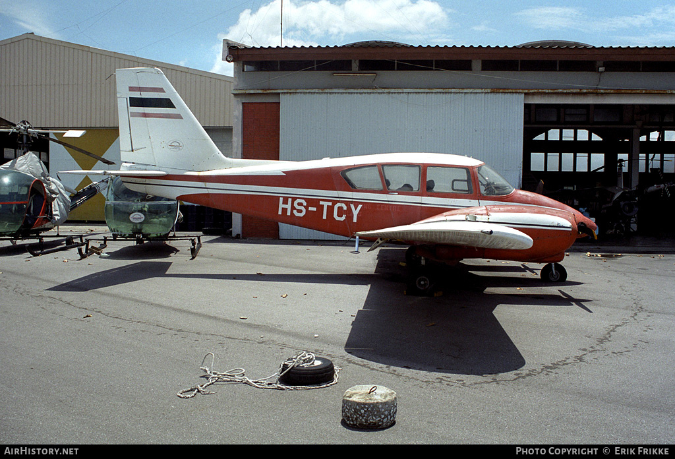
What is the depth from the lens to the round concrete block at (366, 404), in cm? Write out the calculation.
Edges: (341, 406), (397, 406)
Actual span across the view ~ 37.7 cm
Span in pixels = 397 - 341 = 56 px
Focal length ~ 440 px
Distance = focal length * actual span / span in pixels = 440 * 37.7 / 56 = 296.2 cm
